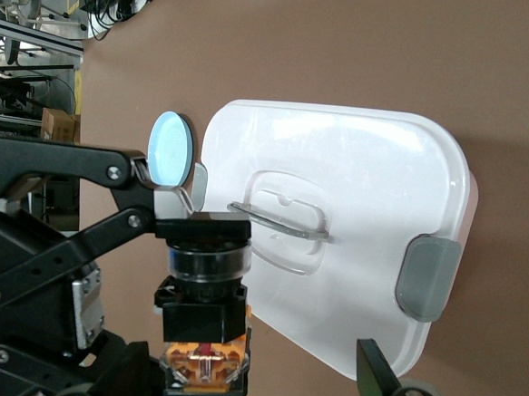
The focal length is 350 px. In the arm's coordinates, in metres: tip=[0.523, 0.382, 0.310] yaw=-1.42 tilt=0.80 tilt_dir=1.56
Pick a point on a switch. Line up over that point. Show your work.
Switch: pixel (203, 299)
Going straight down, the gripper lands at: (253, 346)
Gap right in the image ≈ 0.002 m
Gap up in the image ≈ 0.027 m
Image right, in the arm's axes = (cos(yaw), sin(yaw)) = (cos(-1.42), sin(-1.42)) = (0.150, -0.989)
Image up, in the arm's axes = (-sin(yaw), cos(yaw)) = (0.989, 0.150)
Move = gap right * image right + gap up * image up = 0.002 * (0.150, -0.989) + 0.027 * (0.989, 0.150) = (0.027, 0.002) m
Target = tip + move = (0.523, 0.382) + (0.027, 0.002) = (0.550, 0.384) m
Distance to move = sqrt(0.027^2 + 0.002^2) = 0.027 m
Lined up already (within 0.02 m)? 0.027 >= 0.02, so no
